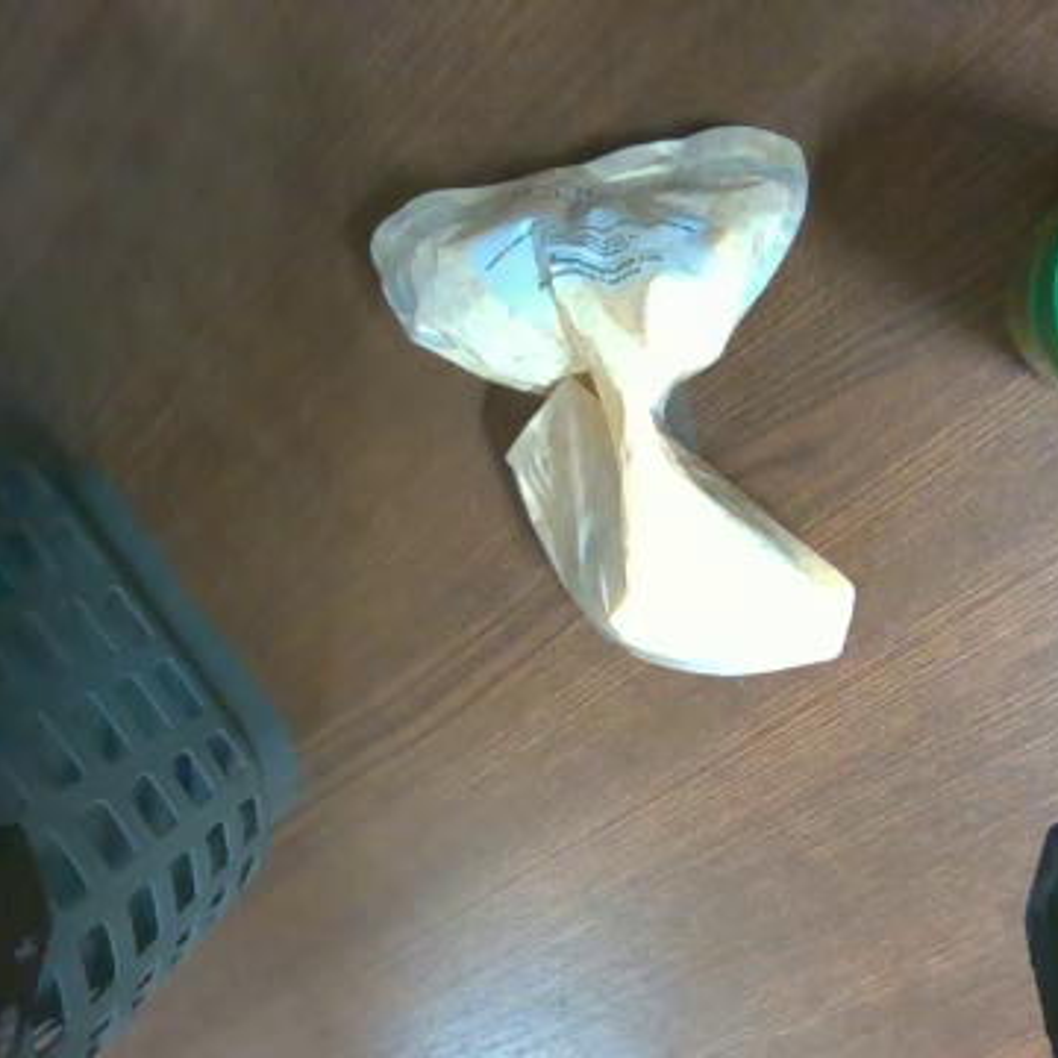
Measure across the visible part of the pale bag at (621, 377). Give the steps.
True span ≈ 16.8 cm
Edge pixels: (580, 165), (680, 670)
Span in pixels = √((680 - 580)² + (670 - 165)²) = 515 px
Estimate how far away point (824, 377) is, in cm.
32.5
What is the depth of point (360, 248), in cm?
36.9
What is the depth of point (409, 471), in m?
0.382
